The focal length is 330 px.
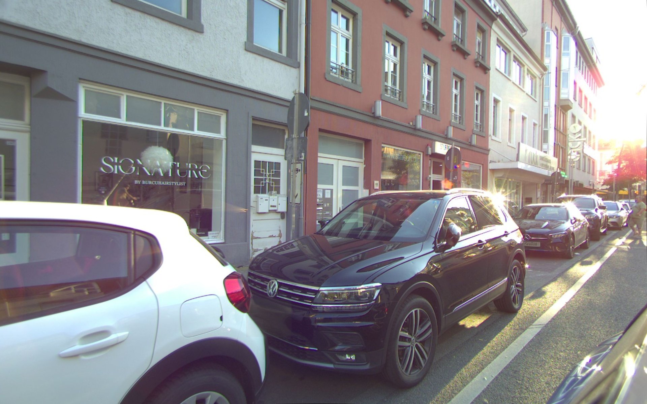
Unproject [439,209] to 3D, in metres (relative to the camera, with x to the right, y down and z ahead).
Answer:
(1.24, 0.11, 3.45)

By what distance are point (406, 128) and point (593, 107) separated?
134 feet

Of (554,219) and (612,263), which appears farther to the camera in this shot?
(554,219)

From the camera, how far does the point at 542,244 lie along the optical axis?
9003 mm

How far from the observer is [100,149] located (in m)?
9.63

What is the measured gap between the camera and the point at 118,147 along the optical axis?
994 cm

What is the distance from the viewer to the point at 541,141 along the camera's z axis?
22597mm

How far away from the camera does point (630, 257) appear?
8668mm

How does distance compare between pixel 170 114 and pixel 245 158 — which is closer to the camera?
pixel 170 114

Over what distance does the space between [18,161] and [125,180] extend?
536 cm

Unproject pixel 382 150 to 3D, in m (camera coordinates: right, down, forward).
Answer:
(1.94, -1.40, 10.22)

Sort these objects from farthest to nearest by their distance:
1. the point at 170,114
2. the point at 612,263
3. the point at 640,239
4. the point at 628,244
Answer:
the point at 640,239, the point at 628,244, the point at 612,263, the point at 170,114

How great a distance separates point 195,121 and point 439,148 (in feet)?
29.7

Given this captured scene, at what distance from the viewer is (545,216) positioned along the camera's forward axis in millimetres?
11357

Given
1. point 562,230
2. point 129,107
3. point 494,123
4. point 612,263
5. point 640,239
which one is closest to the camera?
point 129,107

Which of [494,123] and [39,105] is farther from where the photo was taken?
[494,123]

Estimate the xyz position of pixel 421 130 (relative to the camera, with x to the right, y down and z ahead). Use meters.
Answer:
(3.53, -2.26, 11.54)

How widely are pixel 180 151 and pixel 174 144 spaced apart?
0.47 m

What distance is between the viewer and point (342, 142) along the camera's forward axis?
30.5ft

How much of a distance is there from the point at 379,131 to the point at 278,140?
132 inches

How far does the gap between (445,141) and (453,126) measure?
1147 millimetres

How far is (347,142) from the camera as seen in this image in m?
9.46

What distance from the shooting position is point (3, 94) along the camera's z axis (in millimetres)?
4768
